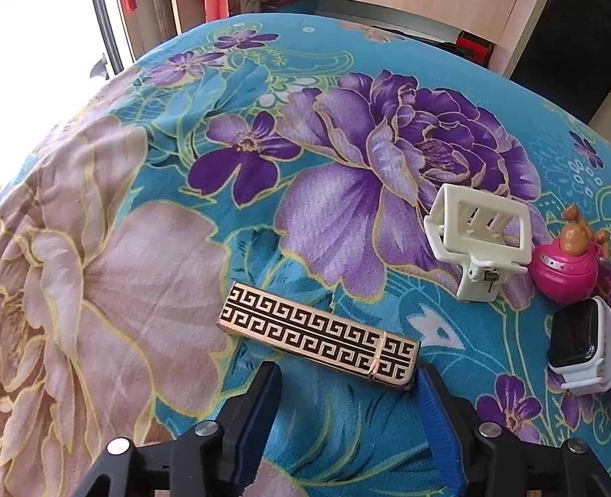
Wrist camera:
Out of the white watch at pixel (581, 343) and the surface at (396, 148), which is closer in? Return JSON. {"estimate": "white watch at pixel (581, 343)"}
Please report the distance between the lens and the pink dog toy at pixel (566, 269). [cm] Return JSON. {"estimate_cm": 11.4}
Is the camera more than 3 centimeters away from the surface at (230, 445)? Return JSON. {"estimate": true}
